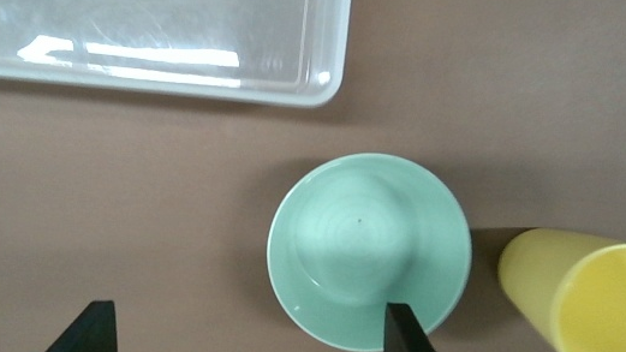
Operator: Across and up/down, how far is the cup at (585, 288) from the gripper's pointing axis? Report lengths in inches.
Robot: 8.2 inches to the right; 1.4 inches down
